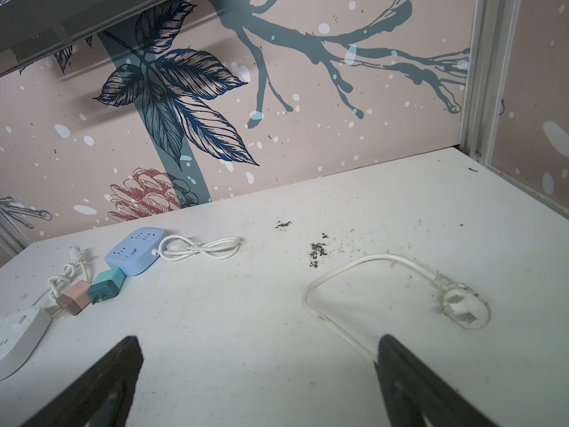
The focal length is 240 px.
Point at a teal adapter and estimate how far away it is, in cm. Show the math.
Location: (107, 285)
Edge pixels: (102, 272), (110, 298)
Apparent size = sqrt((110 - 102)^2 + (298 - 272)^2) = 27 px
Physical size: about 4.7 cm
Distance from the camera = focal length * physical size / apparent size = 240 * 4.7 / 27 = 41.8 cm
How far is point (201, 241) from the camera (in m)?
0.46
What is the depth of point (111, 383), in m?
0.07
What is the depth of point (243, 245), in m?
0.41
